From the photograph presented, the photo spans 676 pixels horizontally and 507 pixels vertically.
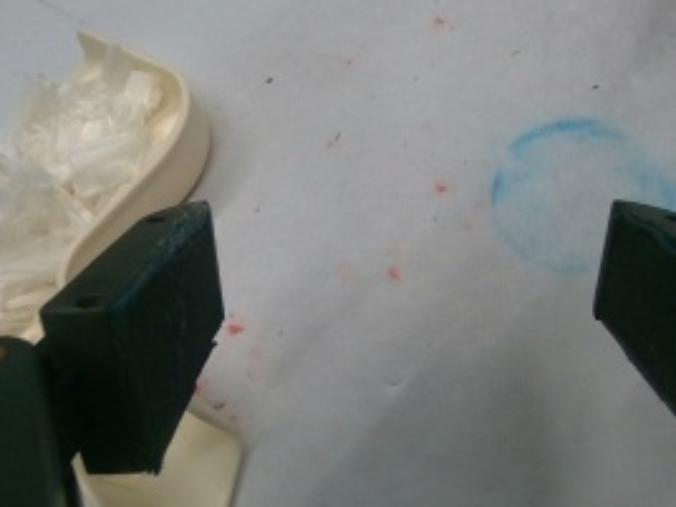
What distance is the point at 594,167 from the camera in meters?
0.143

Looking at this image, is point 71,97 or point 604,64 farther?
point 71,97

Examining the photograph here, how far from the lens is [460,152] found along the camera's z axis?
159 mm

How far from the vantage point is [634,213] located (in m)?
0.092

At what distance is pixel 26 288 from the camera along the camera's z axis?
16.6cm

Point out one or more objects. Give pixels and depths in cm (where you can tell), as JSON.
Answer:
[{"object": "dustpan", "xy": [160, 175], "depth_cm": 16.9}, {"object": "blue ring", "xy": [571, 198]}]

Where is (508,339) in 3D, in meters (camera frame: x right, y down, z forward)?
(0.041, 0.020, 0.127)

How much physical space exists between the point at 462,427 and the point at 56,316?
0.281 feet

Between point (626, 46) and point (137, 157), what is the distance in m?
0.153

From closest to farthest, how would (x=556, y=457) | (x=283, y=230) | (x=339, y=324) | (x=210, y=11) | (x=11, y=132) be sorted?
1. (x=556, y=457)
2. (x=339, y=324)
3. (x=283, y=230)
4. (x=11, y=132)
5. (x=210, y=11)

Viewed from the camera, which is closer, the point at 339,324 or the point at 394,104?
the point at 339,324

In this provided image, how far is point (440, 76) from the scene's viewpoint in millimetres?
178

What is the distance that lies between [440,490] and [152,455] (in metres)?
0.065

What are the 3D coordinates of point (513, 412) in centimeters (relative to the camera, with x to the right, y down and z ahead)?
(3.9, 3.5, 11.8)

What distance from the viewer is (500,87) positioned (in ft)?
0.549

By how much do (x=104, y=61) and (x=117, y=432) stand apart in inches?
7.11

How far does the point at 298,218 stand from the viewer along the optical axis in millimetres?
166

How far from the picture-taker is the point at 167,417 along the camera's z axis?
0.084 m
